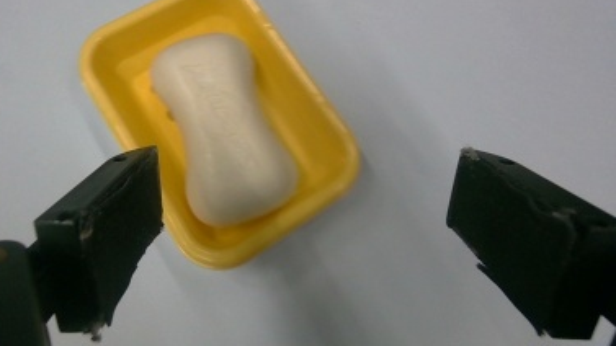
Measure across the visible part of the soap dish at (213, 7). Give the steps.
Actual size ≈ 12.8 cm
Edges: (149, 5), (290, 231)
Apparent size = √((290 - 149)² + (231 - 5)²) = 266 px
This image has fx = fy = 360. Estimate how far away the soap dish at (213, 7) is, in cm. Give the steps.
Depth = focal length × actual size / apparent size = 360 × 12.8 / 266 = 17.3 cm
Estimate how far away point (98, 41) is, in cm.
16.8
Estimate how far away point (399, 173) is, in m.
0.204
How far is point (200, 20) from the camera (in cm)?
19.2
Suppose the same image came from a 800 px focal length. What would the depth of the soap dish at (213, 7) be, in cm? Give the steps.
Depth = focal length × actual size / apparent size = 800 × 12.8 / 266 = 38.5 cm
